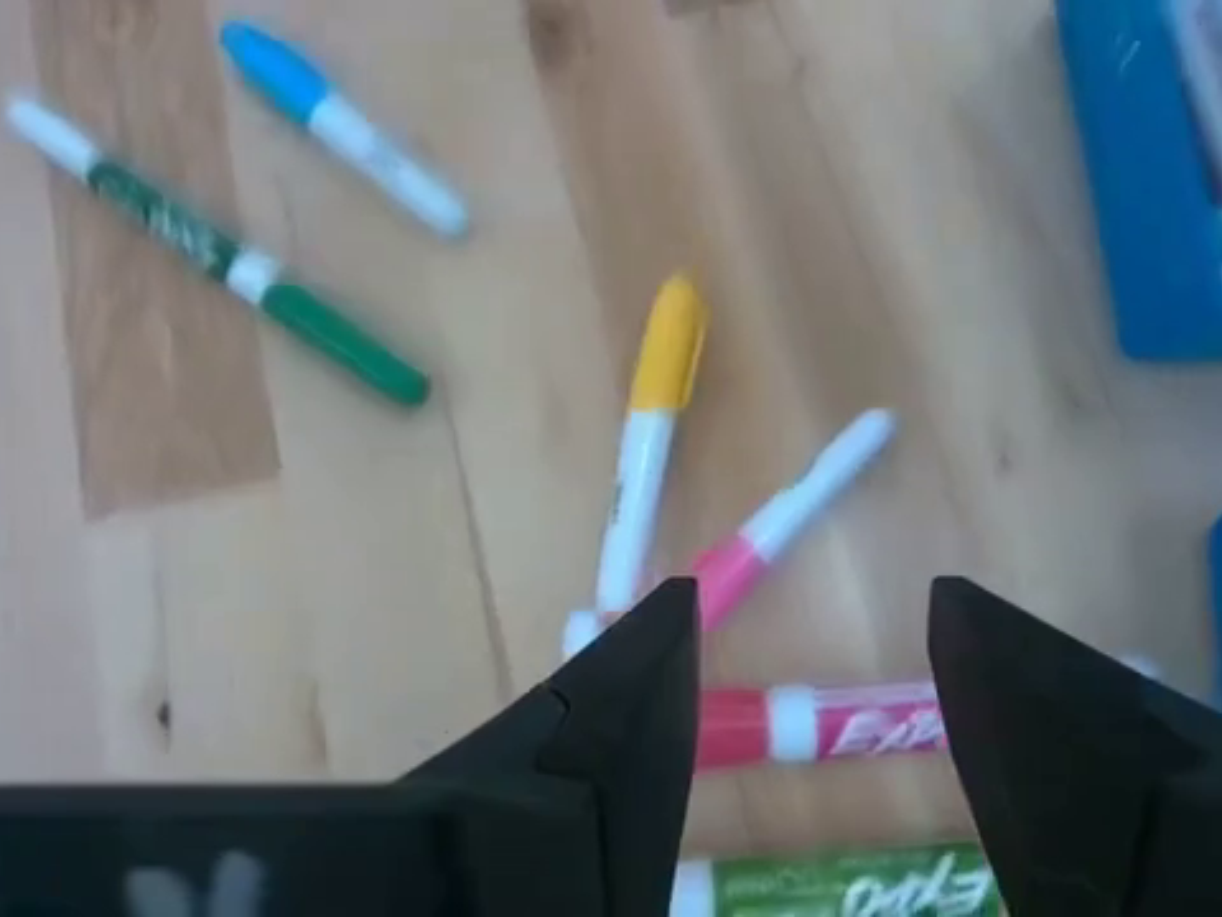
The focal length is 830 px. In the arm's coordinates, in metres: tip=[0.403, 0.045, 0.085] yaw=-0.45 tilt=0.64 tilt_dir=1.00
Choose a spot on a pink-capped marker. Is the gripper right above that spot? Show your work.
Pink-capped marker: at (785, 513)
Spot straight below the gripper: (745, 647)
Offset right in the picture ≈ 0.009 m
Offset up in the picture ≈ 0.032 m
Picture right, in the arm's axes = (cos(yaw), sin(yaw)) = (cos(-0.45), sin(-0.45)) = (0.900, -0.435)
Picture up, in the arm's axes = (-sin(yaw), cos(yaw)) = (0.435, 0.900)
Move = offset right × picture right + offset up × picture up = 0.009 × (0.900, -0.435) + 0.032 × (0.435, 0.900) = (0.022, 0.025) m
New position = tip + move = (0.403, 0.045) + (0.022, 0.025) = (0.425, 0.070) m
Distance to move = √(0.022² + 0.025²) = 0.033 m
Lined up (within 0.02 m)? 0.033 ≥ 0.02, so no
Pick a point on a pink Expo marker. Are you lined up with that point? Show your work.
Pink Expo marker: at (810, 727)
Spot straight below the gripper: (745, 647)
Offset right in the picture ≈ 0.013 m
Offset up in the picture ≈ -0.018 m
Picture right, in the arm's axes = (cos(yaw), sin(yaw)) = (cos(-0.45), sin(-0.45)) = (0.900, -0.435)
Picture up, in the arm's axes = (-sin(yaw), cos(yaw)) = (0.435, 0.900)
Move = offset right × picture right + offset up × picture up = 0.013 × (0.900, -0.435) + (-0.018) × (0.435, 0.900) = (0.004, -0.022) m
New position = tip + move = (0.403, 0.045) + (0.004, -0.022) = (0.407, 0.023) m
Distance to move = √(0.004² + (-0.022)²) = 0.022 m
Lined up (within 0.02 m)? 0.022 ≥ 0.02, so no
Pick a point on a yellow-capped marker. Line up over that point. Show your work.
Yellow-capped marker: at (645, 444)
Spot straight below the gripper: (745, 647)
Offset right in the picture ≈ -0.026 m
Offset up in the picture ≈ 0.049 m
Picture right, in the arm's axes = (cos(yaw), sin(yaw)) = (cos(-0.45), sin(-0.45)) = (0.900, -0.435)
Picture up, in the arm's axes = (-sin(yaw), cos(yaw)) = (0.435, 0.900)
Move = offset right × picture right + offset up × picture up = -0.026 × (0.900, -0.435) + 0.049 × (0.435, 0.900) = (-0.002, 0.055) m
New position = tip + move = (0.403, 0.045) + (-0.002, 0.055) = (0.401, 0.100) m
Distance to move = √((-0.002)² + 0.055²) = 0.055 m
Lined up before the move (within 0.02 m)? 0.055 ≥ 0.02, so no
